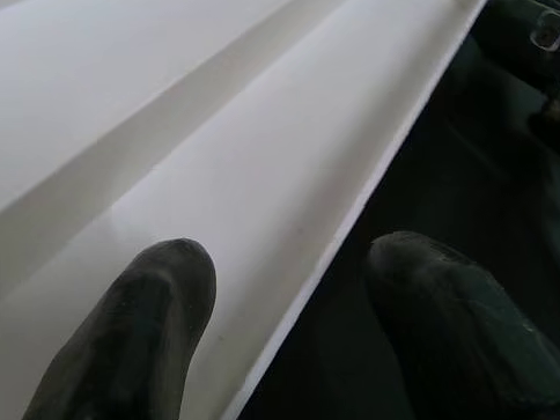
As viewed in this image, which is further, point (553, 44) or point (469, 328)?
point (553, 44)

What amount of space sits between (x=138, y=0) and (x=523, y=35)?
6.88 inches

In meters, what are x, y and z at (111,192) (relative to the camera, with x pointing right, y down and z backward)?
(-0.051, -0.005, -0.140)

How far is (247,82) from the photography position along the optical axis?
188mm

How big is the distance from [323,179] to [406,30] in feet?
0.383

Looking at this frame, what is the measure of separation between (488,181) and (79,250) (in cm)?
17.1

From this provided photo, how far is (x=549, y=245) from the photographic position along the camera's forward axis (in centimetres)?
20.3

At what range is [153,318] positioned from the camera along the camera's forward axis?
2.58 inches

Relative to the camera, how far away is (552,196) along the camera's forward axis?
0.222m

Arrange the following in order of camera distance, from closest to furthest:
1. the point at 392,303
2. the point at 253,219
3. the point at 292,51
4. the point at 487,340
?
the point at 487,340, the point at 392,303, the point at 253,219, the point at 292,51

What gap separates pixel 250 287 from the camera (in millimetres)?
135

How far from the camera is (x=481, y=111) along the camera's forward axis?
23.8 cm

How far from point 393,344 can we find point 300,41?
162 mm

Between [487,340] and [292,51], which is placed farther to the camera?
[292,51]

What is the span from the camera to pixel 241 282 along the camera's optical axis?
0.136 m

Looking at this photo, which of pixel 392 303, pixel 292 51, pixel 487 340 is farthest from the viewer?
pixel 292 51

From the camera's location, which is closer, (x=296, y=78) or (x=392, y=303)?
(x=392, y=303)

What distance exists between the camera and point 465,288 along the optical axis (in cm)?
6.9

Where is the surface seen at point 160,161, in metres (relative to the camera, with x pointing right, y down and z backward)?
(-0.040, -0.016, -0.154)

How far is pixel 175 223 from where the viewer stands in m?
0.143

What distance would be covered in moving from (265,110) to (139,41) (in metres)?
0.057

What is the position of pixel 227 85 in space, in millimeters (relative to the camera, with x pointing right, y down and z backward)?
(-21, -48, -182)

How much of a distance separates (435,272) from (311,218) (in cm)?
8.8
